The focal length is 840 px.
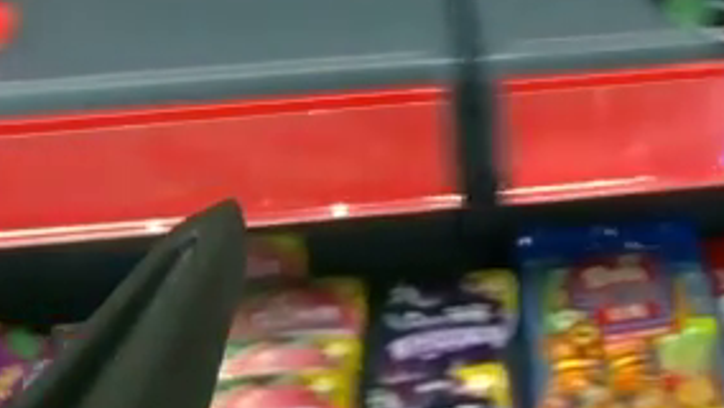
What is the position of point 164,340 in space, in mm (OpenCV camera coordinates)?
(-22, 16, 101)

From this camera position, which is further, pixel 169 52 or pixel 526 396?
pixel 526 396

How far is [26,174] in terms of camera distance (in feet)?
0.930

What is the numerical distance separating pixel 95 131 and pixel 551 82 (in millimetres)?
141

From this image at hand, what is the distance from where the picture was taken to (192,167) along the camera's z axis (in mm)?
280

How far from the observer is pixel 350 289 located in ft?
2.378

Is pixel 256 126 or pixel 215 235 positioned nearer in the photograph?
pixel 215 235

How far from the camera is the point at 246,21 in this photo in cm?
30.7

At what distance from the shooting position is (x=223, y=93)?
11.08 inches

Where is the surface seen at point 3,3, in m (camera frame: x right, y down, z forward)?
(-0.124, -0.070, 0.334)

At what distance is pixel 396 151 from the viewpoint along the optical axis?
27.6cm

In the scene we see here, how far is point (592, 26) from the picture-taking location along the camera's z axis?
0.911ft

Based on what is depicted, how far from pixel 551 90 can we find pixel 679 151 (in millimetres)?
46

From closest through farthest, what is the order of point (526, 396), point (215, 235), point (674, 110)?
point (215, 235) < point (674, 110) < point (526, 396)

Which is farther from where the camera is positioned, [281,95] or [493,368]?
[493,368]

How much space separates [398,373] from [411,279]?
3.65 inches

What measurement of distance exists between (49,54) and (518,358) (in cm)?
44.5

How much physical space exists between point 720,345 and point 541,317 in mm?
141

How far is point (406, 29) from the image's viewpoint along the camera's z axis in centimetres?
29.2

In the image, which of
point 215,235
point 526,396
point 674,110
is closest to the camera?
point 215,235

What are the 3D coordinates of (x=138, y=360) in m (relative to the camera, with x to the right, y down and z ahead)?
(-0.024, 0.018, 0.097)

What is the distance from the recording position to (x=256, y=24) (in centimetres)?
30.5

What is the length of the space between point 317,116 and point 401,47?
0.121ft
